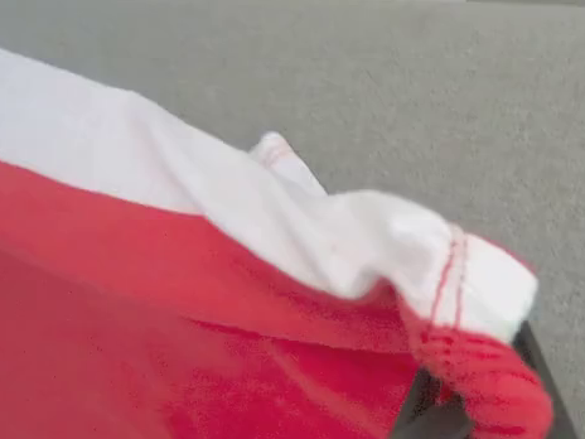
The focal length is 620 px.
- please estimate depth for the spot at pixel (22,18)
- 535 mm, roughly.
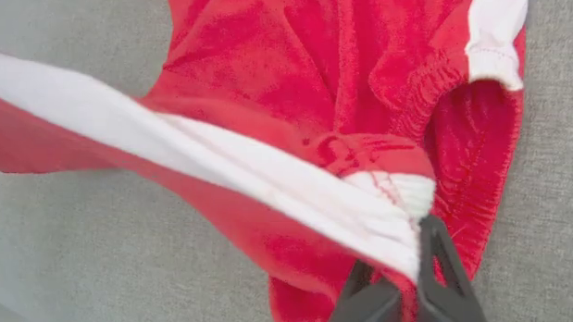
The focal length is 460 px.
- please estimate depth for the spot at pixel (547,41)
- 158 mm, roughly.
